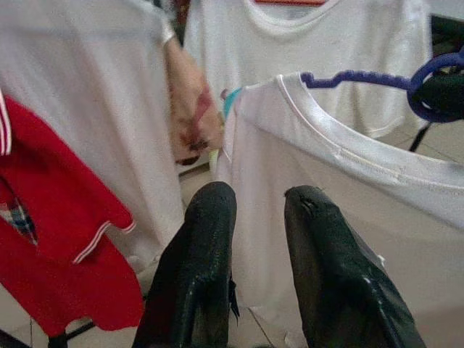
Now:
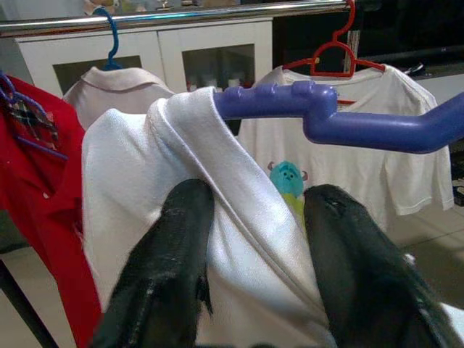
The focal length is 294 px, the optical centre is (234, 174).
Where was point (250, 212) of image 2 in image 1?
moved
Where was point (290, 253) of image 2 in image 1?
moved
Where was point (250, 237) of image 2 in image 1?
moved
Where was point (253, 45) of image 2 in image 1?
out of view
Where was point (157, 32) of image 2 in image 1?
out of view
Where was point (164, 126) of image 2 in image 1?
moved
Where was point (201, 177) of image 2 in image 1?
moved
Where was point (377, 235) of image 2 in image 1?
on the gripper
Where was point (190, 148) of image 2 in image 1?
moved
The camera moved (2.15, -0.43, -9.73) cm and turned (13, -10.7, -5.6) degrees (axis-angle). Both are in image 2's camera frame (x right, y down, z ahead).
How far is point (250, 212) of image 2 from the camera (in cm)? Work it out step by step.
Same point in image 1: it moved, so can't triangulate
Estimated depth ~ 9.3 cm
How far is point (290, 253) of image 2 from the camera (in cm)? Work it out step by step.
Same point in image 1: it moved, so can't triangulate
Estimated depth ~ 8.7 cm
